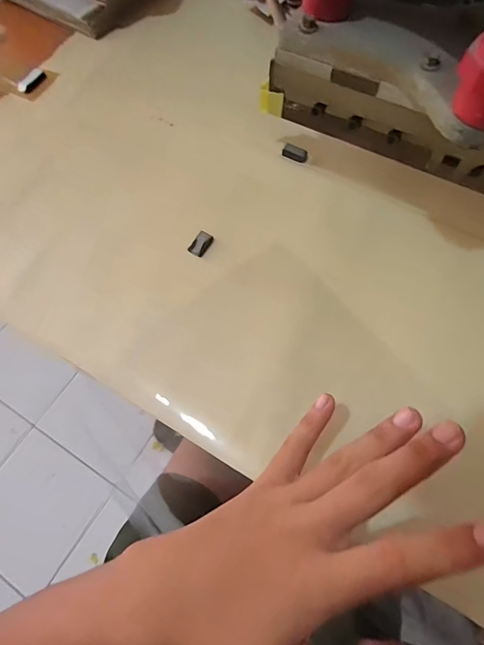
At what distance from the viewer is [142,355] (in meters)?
0.297

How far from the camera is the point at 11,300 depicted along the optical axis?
0.329 meters

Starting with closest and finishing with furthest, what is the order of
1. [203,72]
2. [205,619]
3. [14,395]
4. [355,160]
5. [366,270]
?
[205,619] < [366,270] < [355,160] < [203,72] < [14,395]

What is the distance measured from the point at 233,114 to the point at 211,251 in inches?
7.27

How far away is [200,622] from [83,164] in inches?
14.98

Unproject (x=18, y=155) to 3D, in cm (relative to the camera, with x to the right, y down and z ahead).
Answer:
(-21.6, -16.1, 37.5)

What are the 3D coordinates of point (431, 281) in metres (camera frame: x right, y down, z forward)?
(0.156, -0.034, 0.318)

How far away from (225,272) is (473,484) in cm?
23.0

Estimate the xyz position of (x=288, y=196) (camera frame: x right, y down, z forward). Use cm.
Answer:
(4.3, -11.6, 35.7)

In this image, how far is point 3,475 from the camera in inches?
43.32

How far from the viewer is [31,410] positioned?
1.375 m

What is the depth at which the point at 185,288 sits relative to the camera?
1.034 ft

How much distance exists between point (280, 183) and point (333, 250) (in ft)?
0.293

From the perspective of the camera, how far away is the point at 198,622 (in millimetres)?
184

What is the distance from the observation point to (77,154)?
384 millimetres

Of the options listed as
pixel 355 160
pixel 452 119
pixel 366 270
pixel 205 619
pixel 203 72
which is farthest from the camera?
pixel 203 72

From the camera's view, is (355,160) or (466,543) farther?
(355,160)

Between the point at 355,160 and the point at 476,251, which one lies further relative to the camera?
the point at 355,160

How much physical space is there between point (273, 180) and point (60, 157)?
21.0 centimetres

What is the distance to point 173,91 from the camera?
43.9 cm

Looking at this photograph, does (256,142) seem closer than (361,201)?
No

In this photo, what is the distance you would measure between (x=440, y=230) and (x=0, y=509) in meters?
1.294

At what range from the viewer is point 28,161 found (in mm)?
372
